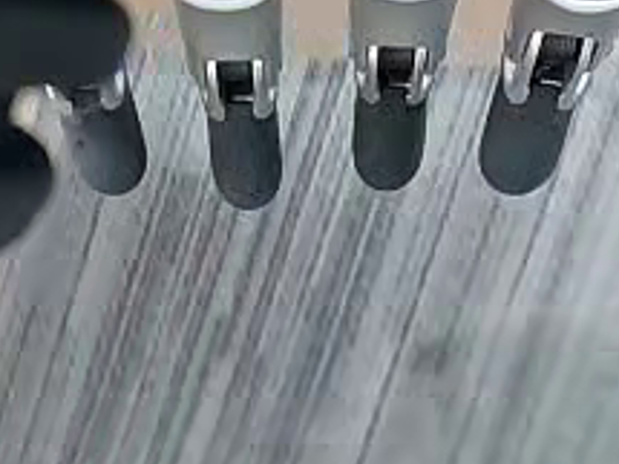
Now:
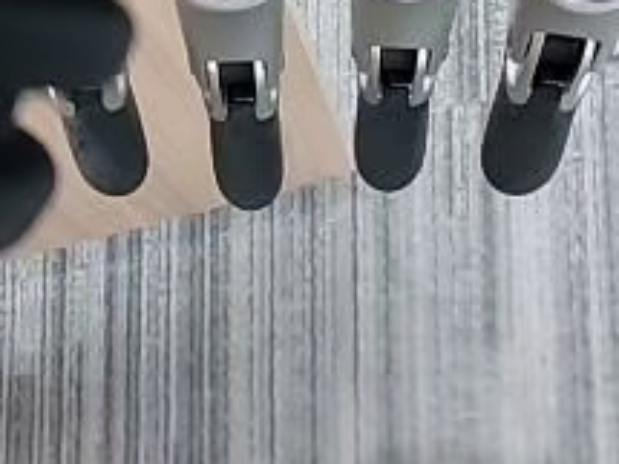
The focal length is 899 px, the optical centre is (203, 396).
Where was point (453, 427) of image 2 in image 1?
[595, 372]
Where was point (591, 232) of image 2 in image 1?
out of view
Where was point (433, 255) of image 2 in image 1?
out of view
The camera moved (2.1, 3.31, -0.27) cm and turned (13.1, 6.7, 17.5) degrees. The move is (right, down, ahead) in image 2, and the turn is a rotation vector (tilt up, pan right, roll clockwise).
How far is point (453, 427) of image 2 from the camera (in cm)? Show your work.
Same point in image 1: (595, 372)
Lens distortion: small
Corrected for the turn = (595, 372) rotated by (-13.1, -6.7, -17.5) degrees = (485, 475)
Disparity in y = 475 - 427 = 48 px
Pixels from centre = 475 - 396 = 79 px
Depth = (focal length * move down - pixels from centre * move ahead) / disparity = (899 * 3.31 - 79 * (-0.27)) / 48 = (2975.69 - (-21.33)) / 48 = 2997.02 / 48 = 62.4 cm
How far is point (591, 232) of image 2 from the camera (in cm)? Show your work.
Same point in image 1: out of view, so can't triangulate
Estimated depth ≈ 62.6 cm
